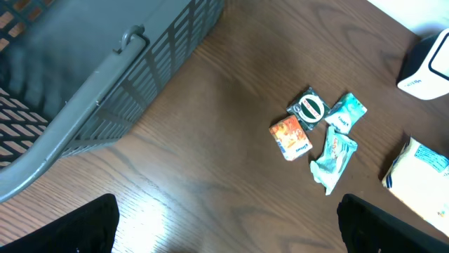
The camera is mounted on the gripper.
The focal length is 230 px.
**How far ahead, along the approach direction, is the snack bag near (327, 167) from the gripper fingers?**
11.5 inches.

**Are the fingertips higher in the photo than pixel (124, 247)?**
Yes.

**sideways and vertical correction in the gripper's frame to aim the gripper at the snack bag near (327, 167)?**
Right: 7.8 inches and down: 7.6 inches.

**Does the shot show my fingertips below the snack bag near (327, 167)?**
Yes.

